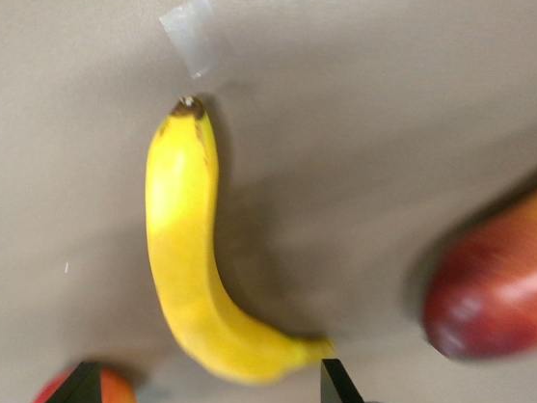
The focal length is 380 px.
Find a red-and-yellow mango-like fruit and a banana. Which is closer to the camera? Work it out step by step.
Red-and-yellow mango-like fruit: pixel (482, 303), depth ≈ 17.7 cm
Banana: pixel (240, 349), depth ≈ 23.0 cm
Depths: 17.7 < 23.0
Answer: red-and-yellow mango-like fruit
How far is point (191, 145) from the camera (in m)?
0.173
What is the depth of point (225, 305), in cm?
22.9
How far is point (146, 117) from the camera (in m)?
0.193
